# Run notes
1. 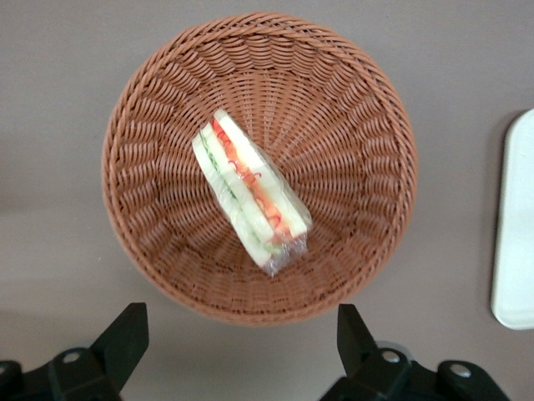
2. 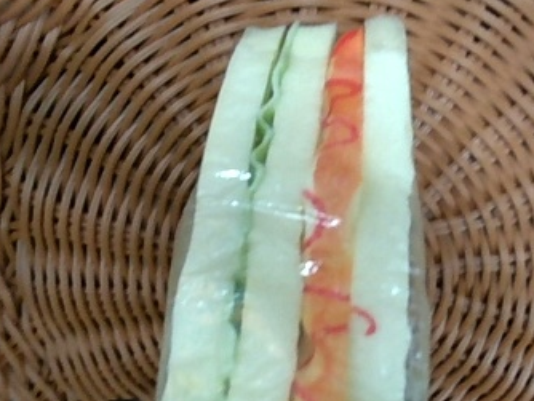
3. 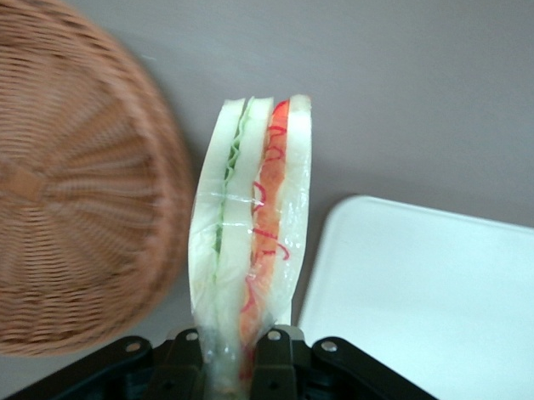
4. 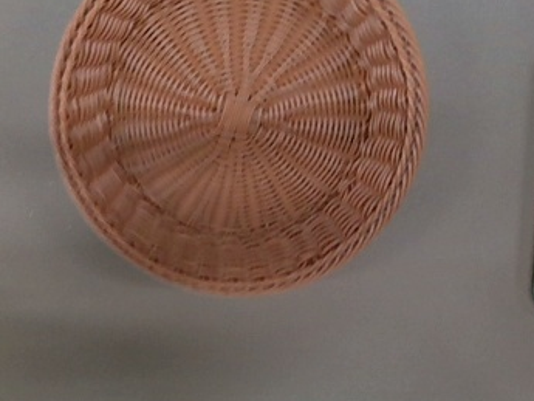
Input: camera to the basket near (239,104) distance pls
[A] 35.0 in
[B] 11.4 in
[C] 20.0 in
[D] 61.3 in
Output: [C] 20.0 in
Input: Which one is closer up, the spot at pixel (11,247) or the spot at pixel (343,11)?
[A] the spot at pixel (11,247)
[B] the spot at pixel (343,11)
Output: [B] the spot at pixel (343,11)
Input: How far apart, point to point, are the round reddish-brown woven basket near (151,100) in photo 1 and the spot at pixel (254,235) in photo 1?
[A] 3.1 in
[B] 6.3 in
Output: [B] 6.3 in
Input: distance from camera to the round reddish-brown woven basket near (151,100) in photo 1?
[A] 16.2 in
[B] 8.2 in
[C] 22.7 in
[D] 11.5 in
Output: [D] 11.5 in
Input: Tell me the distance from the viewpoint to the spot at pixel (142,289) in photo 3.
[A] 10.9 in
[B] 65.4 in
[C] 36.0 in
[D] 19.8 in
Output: [A] 10.9 in
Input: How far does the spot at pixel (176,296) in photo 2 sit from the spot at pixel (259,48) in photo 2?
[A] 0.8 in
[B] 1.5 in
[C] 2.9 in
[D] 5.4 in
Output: [C] 2.9 in
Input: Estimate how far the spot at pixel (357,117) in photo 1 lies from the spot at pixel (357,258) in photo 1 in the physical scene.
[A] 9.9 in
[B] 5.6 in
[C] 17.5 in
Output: [B] 5.6 in
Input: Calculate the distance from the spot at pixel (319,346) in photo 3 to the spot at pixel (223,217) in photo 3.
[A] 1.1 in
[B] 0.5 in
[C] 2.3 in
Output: [C] 2.3 in
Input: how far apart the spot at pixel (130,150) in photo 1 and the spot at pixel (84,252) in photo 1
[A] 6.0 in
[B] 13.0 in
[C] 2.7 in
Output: [A] 6.0 in
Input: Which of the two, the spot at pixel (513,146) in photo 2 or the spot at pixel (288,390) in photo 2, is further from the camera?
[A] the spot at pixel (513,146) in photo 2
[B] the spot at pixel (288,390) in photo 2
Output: [A] the spot at pixel (513,146) in photo 2
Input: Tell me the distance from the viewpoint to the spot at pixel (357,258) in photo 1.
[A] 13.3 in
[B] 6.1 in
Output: [A] 13.3 in
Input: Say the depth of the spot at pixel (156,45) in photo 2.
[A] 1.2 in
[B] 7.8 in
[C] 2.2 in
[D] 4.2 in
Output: [B] 7.8 in
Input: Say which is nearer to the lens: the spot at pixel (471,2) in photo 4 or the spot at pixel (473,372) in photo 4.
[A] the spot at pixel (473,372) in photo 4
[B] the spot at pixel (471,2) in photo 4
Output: [B] the spot at pixel (471,2) in photo 4
